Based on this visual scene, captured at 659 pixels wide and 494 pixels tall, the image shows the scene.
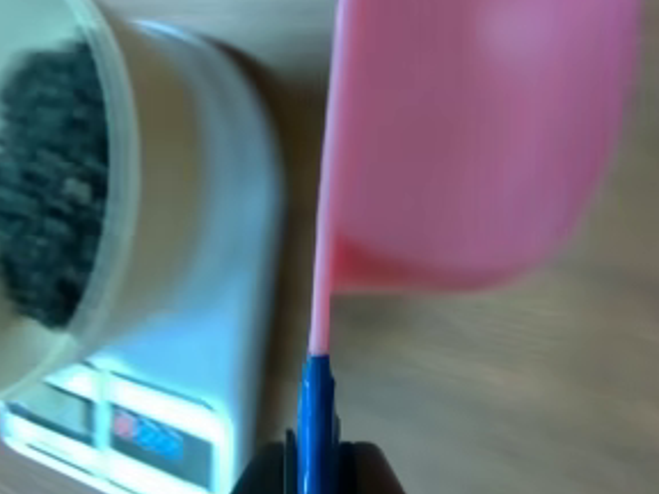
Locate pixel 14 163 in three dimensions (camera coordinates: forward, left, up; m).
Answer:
(0.322, 0.138, 0.037)

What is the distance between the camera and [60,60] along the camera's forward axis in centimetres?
31.1

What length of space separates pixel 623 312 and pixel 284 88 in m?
0.166

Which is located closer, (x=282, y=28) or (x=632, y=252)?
(x=632, y=252)

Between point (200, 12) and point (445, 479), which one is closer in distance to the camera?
point (445, 479)

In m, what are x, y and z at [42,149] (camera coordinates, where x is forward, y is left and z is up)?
(0.311, 0.122, 0.041)

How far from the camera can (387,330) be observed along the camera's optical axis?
0.983 feet

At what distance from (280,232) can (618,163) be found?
0.463ft

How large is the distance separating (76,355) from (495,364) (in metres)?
0.149

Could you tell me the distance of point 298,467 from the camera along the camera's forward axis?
8.4 cm

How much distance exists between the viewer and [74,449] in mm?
364

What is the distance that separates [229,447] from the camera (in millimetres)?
315

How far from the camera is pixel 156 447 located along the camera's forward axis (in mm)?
336

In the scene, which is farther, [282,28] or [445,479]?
[282,28]

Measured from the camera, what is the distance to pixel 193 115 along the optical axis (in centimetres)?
28.2

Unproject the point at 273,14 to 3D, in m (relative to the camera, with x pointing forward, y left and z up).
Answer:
(0.326, 0.025, 0.104)

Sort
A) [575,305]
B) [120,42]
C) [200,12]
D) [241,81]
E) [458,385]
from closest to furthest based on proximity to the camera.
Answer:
[120,42] → [575,305] → [458,385] → [241,81] → [200,12]

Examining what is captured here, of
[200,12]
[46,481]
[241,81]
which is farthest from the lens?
[46,481]

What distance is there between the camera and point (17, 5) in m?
0.298

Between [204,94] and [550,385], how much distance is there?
172mm

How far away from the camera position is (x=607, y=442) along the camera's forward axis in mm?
258

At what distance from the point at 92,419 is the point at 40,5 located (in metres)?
0.190

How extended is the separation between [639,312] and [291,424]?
0.150 metres
